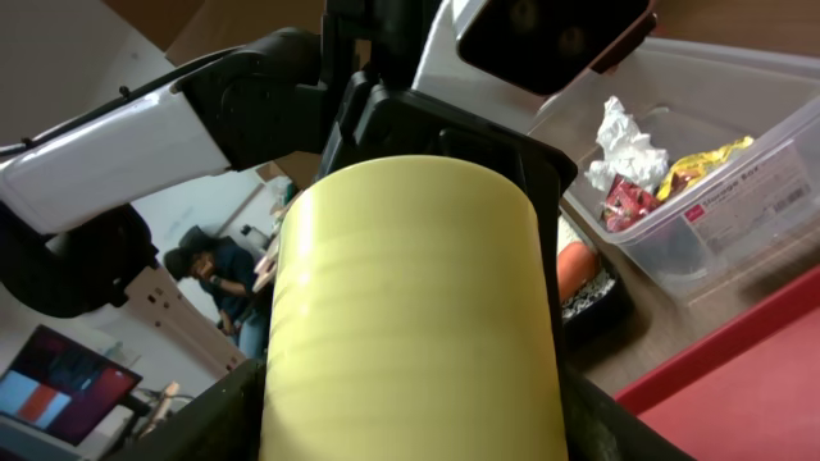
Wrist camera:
Would you be wrong to say the yellow wrapper seen at (696, 165) is in neither the centre nor the right of the picture?
Yes
Turned upside down by a half turn, would the image show the red tray seen at (727, 398) in its right half?
No
Pushing the red tray seen at (727, 398) from its left side in the image, would it travel toward the edge or the middle of the photo?
The edge
